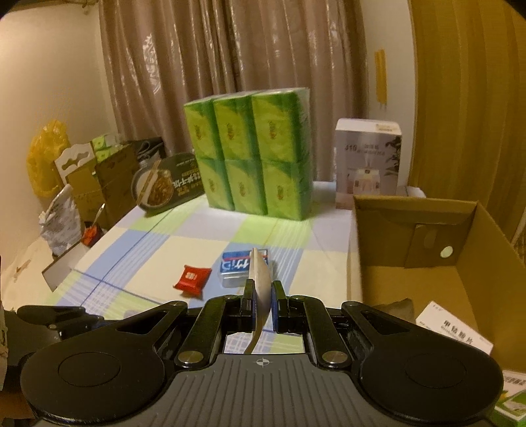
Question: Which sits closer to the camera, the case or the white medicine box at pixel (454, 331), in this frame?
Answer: white medicine box

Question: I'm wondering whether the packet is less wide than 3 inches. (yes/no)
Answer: Yes.

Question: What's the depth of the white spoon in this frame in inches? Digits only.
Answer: 5

